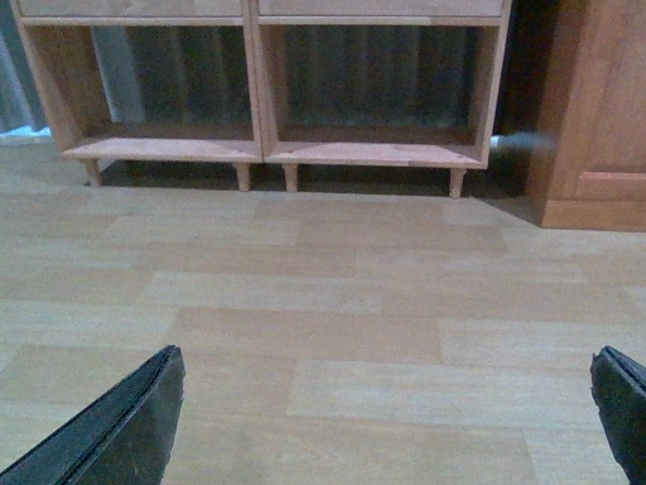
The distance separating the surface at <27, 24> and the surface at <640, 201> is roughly 62.0 inches.
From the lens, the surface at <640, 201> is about 46.9 inches away.
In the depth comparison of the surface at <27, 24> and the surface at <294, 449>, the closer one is the surface at <294, 449>.
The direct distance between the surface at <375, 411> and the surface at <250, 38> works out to 36.2 inches.
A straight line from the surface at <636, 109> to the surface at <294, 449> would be 40.3 inches long.
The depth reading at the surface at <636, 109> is 43.0 inches.
